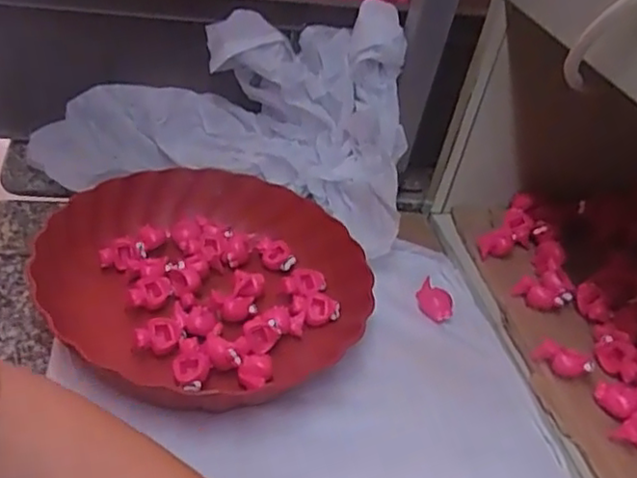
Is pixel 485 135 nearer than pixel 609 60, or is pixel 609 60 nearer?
pixel 609 60

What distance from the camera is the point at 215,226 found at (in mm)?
558

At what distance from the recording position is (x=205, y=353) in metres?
0.45

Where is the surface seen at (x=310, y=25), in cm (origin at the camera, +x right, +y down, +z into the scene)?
(-0.9, -19.2, 60.4)

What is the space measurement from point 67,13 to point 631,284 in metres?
0.54

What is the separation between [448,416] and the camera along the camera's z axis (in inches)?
17.43

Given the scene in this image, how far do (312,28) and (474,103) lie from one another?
0.16 m

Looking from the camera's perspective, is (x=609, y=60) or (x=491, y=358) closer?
(x=609, y=60)

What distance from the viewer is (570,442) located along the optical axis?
460 millimetres

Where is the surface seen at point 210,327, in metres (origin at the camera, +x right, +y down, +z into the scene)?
(-0.079, 0.064, 0.468)

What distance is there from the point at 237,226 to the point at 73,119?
8.01 inches

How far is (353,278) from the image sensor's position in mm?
512

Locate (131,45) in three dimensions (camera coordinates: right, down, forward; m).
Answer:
(-0.184, -0.189, 0.631)

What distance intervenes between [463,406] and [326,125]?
0.28 meters

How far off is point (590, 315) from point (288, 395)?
0.26m

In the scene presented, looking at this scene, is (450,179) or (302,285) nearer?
(302,285)

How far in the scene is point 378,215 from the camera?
582 millimetres

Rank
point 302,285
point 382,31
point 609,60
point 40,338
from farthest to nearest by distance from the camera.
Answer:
point 382,31 → point 302,285 → point 40,338 → point 609,60

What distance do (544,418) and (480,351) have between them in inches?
2.57

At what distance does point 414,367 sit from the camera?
18.96 inches

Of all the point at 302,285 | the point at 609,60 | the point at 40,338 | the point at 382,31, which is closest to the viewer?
the point at 609,60

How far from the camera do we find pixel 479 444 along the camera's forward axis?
428mm

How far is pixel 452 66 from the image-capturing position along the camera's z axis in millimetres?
645
